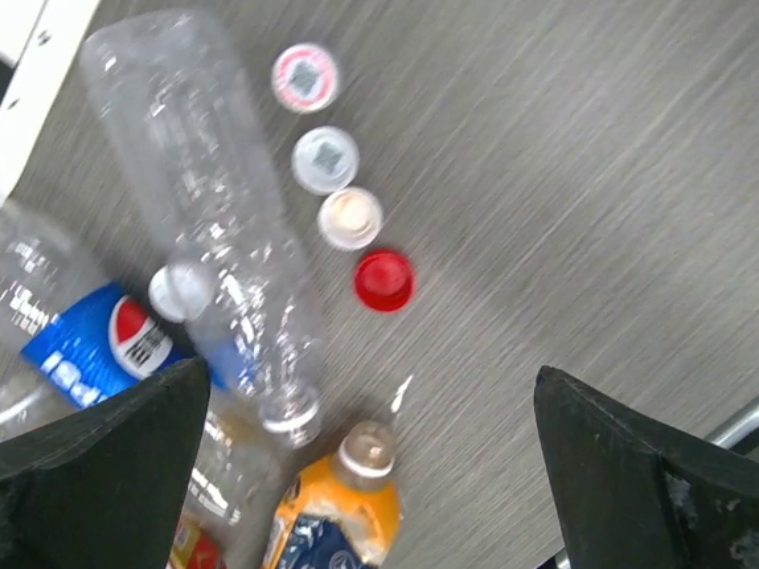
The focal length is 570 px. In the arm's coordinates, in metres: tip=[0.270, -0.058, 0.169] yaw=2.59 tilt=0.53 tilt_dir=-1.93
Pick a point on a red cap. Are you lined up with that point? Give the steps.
Red cap: at (381, 278)
Where the gripper would land: (408, 237)
Gap right in the image ≈ -0.014 m
Gap up in the image ≈ -0.021 m
Image right, in the arm's axes = (cos(yaw), sin(yaw)) = (cos(2.59), sin(2.59)) = (-0.852, 0.524)
Image up, in the arm's axes = (-sin(yaw), cos(yaw)) = (-0.524, -0.852)
Move = gap right * image right + gap up * image up = -0.014 * (-0.852, 0.524) + (-0.021) * (-0.524, -0.852) = (0.023, 0.011) m
Target = tip + move = (0.270, -0.058) + (0.023, 0.011) = (0.293, -0.047) m
Length of the move = sqrt(0.023^2 + 0.011^2) = 0.025 m
Lined up (within 0.02 m)? 0.025 >= 0.02, so no
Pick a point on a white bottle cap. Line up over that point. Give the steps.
White bottle cap: at (327, 152)
Where the gripper would land: (408, 237)
Gap right in the image ≈ -0.039 m
Gap up in the image ≈ 0.043 m
Image right, in the arm's axes = (cos(yaw), sin(yaw)) = (cos(2.59), sin(2.59)) = (-0.852, 0.524)
Image up, in the arm's axes = (-sin(yaw), cos(yaw)) = (-0.524, -0.852)
Move = gap right * image right + gap up * image up = -0.039 * (-0.852, 0.524) + 0.043 * (-0.524, -0.852) = (0.011, -0.057) m
Target = tip + move = (0.270, -0.058) + (0.011, -0.057) = (0.281, -0.115) m
Length of the move = sqrt(0.011^2 + (-0.057)^2) = 0.058 m
Lined up already (within 0.02 m)? 0.058 >= 0.02, so no
